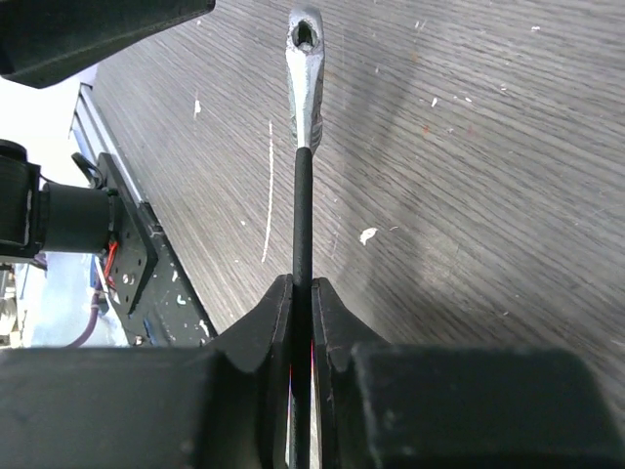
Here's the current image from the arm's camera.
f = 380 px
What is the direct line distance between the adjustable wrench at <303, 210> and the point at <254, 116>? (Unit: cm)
12.0 centimeters
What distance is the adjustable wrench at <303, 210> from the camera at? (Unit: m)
0.132 meters
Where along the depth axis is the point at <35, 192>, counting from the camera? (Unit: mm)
319 millimeters
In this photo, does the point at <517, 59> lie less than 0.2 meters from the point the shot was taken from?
yep
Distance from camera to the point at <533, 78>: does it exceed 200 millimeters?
nope
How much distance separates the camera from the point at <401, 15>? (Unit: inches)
6.2 inches
